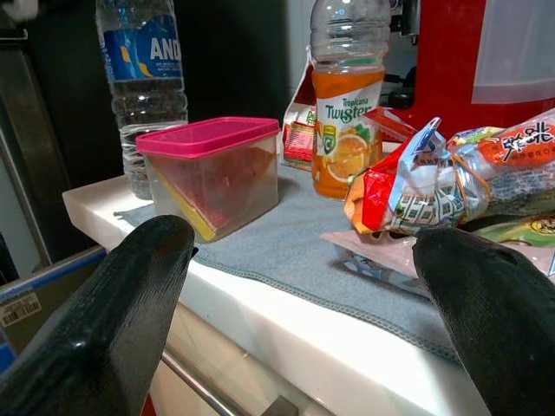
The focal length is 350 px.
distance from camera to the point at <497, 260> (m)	0.072
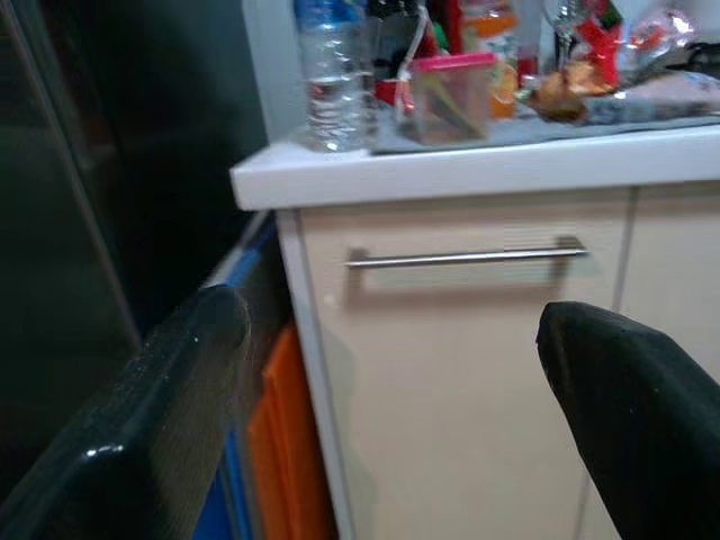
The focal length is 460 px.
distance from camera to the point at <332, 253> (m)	0.423
